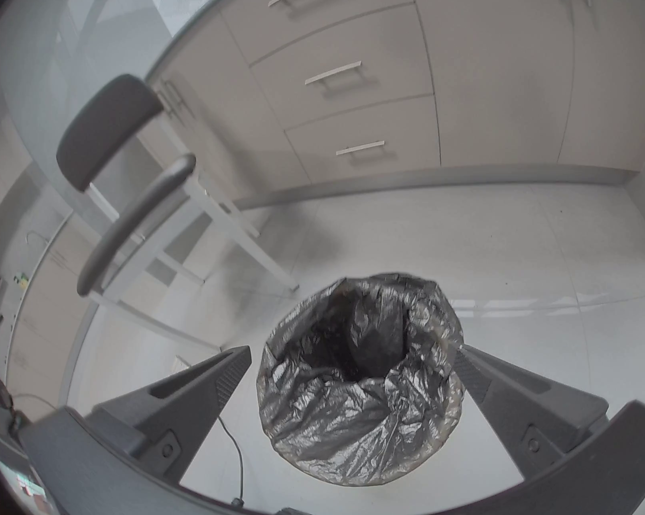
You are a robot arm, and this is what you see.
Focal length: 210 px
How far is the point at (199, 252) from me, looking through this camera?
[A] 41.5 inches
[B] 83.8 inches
A
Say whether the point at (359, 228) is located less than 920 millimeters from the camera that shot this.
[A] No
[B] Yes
B
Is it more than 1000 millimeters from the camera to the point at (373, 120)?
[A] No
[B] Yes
A
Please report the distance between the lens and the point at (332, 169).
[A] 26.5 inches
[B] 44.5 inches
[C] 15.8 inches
A
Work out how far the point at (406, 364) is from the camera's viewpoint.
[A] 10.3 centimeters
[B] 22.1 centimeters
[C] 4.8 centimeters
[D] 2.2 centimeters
B
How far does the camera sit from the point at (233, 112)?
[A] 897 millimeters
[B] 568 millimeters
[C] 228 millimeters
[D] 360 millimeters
B
